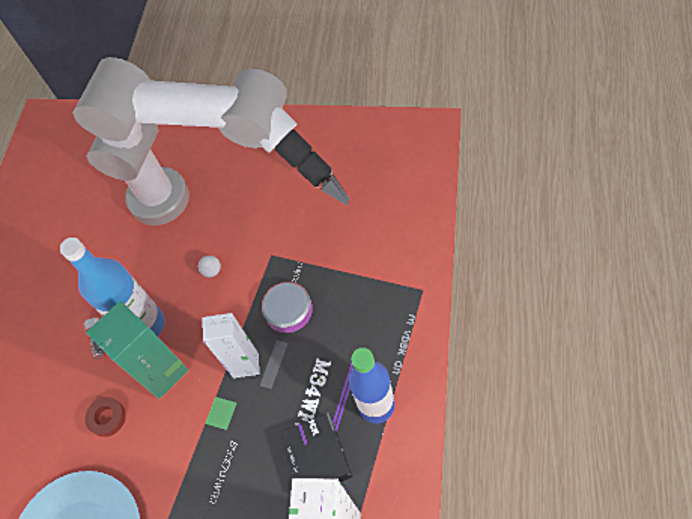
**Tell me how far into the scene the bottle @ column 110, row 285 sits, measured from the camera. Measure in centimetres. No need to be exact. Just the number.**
117

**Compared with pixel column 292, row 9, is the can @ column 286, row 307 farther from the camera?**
No

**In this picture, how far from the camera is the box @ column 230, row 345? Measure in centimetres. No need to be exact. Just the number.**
116

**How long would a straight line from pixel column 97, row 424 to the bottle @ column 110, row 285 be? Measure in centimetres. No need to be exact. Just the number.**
26

